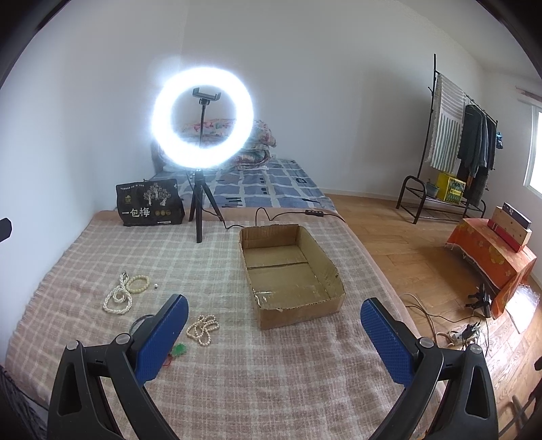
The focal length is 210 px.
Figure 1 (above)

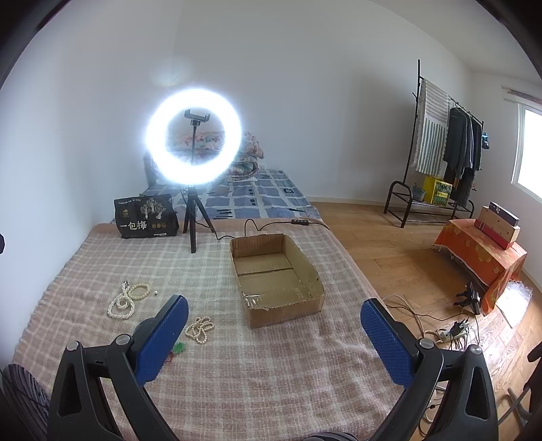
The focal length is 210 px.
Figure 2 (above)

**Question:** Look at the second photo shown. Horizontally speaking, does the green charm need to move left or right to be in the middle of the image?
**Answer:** Right

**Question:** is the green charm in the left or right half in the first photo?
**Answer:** Left

